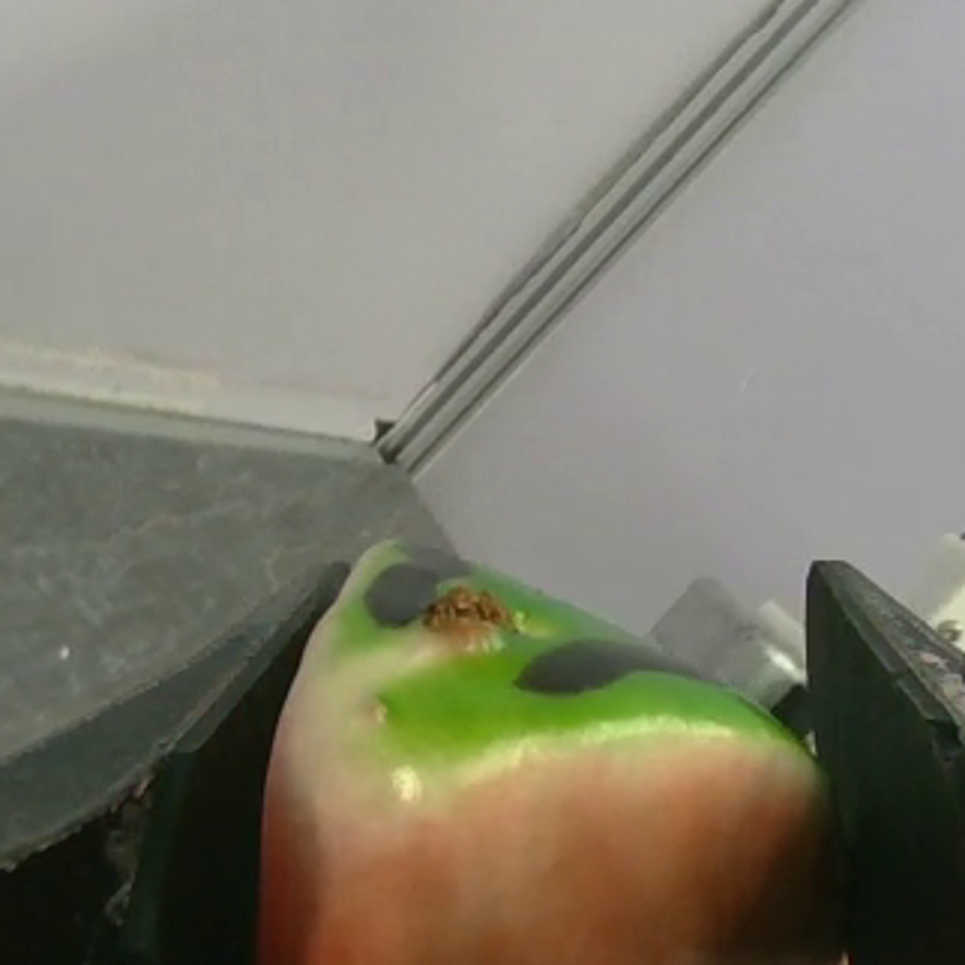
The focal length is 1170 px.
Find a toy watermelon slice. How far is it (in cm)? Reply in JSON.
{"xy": [549, 873], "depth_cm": 9.5}
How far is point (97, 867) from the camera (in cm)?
7.4
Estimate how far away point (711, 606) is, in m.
0.20
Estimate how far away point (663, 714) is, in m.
0.10
